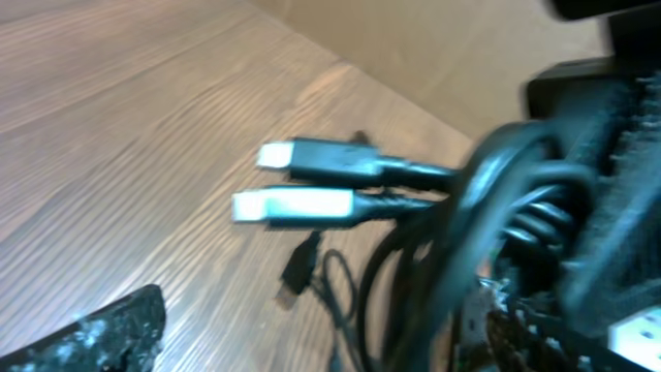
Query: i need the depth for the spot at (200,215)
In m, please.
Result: 0.403 m.
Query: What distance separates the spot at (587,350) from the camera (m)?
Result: 0.063 m.
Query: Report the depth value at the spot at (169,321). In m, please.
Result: 0.324 m.
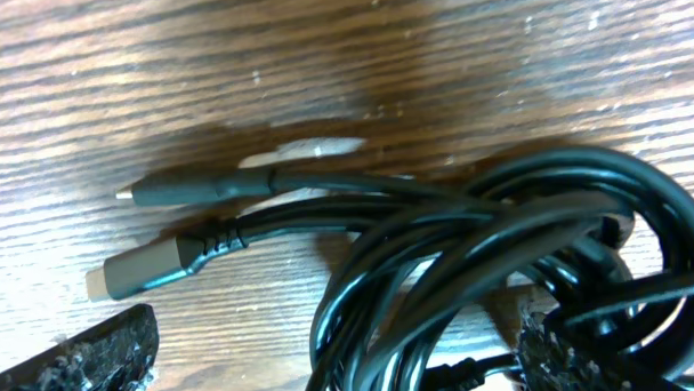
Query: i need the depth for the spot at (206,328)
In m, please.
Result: 0.132 m.
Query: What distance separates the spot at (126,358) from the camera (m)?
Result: 0.081 m.
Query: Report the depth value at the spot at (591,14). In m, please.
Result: 0.074 m.
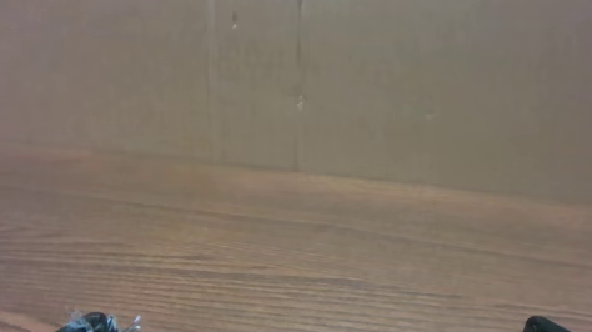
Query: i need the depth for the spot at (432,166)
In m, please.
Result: 0.598 m.
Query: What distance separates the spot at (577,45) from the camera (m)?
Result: 0.497 m.
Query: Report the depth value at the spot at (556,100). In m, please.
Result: 0.523 m.
